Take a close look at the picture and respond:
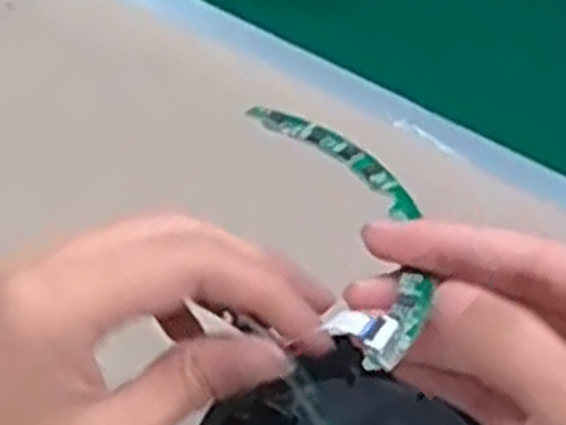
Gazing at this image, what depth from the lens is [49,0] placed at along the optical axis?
0.48 metres

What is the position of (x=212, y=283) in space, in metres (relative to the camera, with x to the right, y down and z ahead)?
(-0.017, 0.017, 0.250)

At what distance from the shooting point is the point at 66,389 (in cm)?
23.9

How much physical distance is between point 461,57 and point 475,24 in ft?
0.08

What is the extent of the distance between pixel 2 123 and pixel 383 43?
0.988 ft

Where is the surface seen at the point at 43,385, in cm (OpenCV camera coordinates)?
(-5.3, 3.9, 23.6)

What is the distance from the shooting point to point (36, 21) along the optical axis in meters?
0.48

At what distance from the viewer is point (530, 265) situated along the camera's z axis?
24.2 cm

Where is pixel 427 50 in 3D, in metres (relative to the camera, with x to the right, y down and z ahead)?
(0.096, -0.107, 0.688)

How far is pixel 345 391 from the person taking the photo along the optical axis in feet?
1.28

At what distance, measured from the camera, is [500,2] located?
677 millimetres

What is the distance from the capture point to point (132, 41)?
1.571 ft

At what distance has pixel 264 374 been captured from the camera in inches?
10.14

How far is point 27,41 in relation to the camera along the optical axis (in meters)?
0.47
